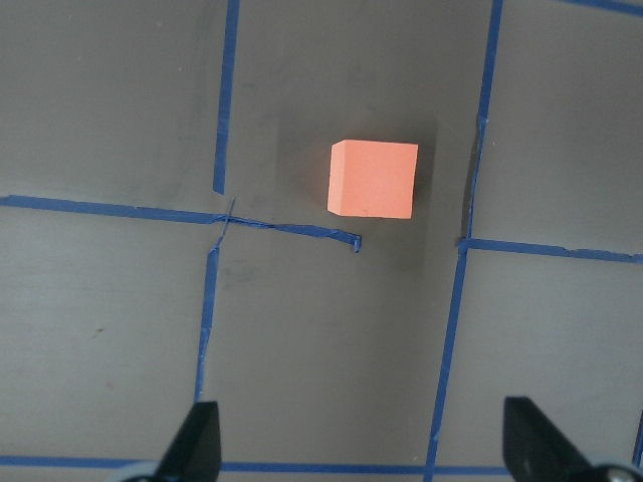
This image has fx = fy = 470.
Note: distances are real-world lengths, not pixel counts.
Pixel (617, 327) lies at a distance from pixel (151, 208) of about 48.3 cm.
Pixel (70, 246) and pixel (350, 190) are 24.8 cm apart.
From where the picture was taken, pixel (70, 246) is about 40.6 cm away.
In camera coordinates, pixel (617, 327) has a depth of 48.9 cm.
